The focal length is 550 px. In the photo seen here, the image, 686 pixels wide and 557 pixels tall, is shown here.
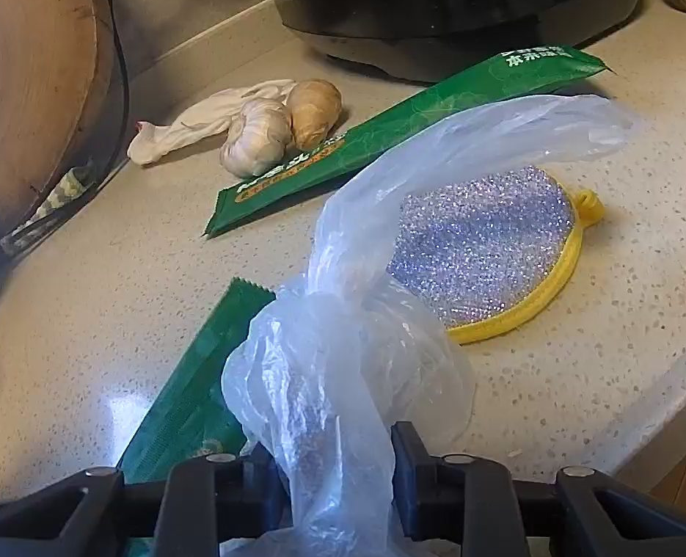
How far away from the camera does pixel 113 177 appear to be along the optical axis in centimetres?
50.1

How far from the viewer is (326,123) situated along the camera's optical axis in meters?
0.363

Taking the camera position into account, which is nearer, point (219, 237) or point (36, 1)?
point (219, 237)

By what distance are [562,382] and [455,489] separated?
0.100 m

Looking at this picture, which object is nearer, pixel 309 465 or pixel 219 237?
pixel 309 465

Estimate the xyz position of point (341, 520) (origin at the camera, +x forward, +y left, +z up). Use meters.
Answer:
(0.090, 0.000, -0.043)

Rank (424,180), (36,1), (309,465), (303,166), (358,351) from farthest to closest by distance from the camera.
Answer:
1. (36,1)
2. (303,166)
3. (424,180)
4. (358,351)
5. (309,465)

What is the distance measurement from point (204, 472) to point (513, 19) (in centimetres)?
32.7

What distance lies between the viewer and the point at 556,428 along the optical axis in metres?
0.163

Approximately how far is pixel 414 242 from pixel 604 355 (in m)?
0.101

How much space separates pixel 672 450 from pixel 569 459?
4.1 cm

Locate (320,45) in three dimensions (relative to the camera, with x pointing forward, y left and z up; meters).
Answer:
(0.453, 0.020, 0.206)

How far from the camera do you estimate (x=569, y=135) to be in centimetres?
13.9

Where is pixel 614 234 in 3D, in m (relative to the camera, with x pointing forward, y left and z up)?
(0.213, -0.116, 0.020)

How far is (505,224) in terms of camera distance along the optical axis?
231mm

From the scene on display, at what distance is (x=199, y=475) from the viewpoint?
0.283 ft

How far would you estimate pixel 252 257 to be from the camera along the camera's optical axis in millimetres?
297

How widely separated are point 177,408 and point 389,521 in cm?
11.5

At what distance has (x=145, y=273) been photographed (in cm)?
33.3

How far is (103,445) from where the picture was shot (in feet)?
0.765

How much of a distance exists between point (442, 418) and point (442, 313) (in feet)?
0.264

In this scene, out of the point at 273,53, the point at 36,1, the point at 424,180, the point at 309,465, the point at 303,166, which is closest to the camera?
the point at 309,465

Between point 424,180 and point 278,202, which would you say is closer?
point 424,180
